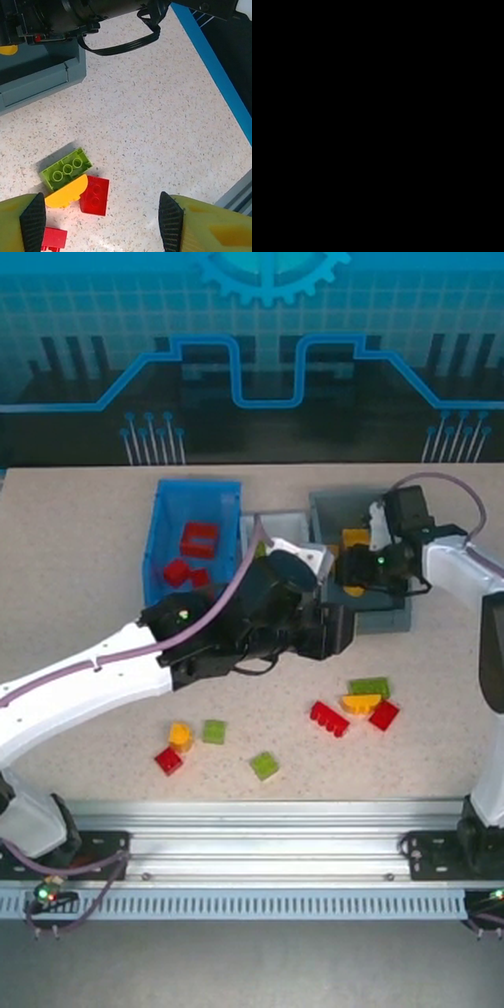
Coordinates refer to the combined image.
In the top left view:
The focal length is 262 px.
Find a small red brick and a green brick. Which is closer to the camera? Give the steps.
Small red brick: at (53, 239), depth ≈ 29.5 cm
Green brick: at (66, 167), depth ≈ 34.9 cm
Depths: 29.5 < 34.9
Closer: small red brick
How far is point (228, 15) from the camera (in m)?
0.152
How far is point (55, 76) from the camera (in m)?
0.338
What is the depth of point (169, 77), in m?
0.507
